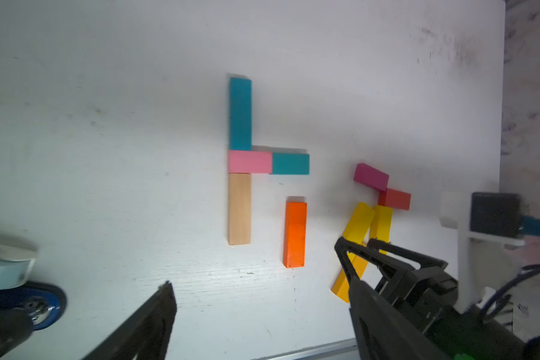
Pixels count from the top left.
Between the magenta block at (368,176) and the short pink wooden block at (246,161), which sits closer to the tool tip?
1: the short pink wooden block 2: the magenta block
1
Align with the orange block at (296,210): left or right?
1: right 2: left
1
In a straight line, how far is the red block at (396,199) from the fingertips?
1: 348mm 2: 991mm 3: 206mm 4: 587mm
1
